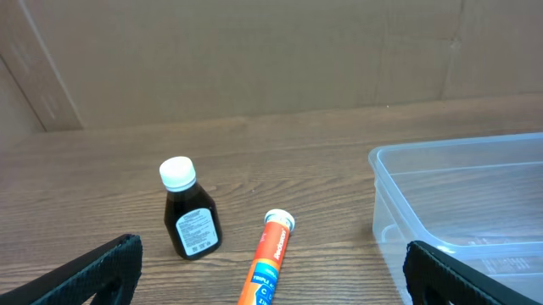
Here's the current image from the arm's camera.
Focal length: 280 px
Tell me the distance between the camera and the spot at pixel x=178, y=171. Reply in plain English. Approximately 25.2 cm.
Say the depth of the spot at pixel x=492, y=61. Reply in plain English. The spot at pixel x=492, y=61 sits about 56.4 cm away.
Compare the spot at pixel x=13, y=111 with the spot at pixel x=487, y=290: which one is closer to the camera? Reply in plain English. That's the spot at pixel x=487, y=290.
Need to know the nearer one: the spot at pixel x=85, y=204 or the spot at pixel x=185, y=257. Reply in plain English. Going with the spot at pixel x=185, y=257.
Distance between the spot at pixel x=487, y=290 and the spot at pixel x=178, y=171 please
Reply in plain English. The distance is about 23.3 cm.
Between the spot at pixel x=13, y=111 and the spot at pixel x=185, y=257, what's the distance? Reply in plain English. 57.6 cm or so.
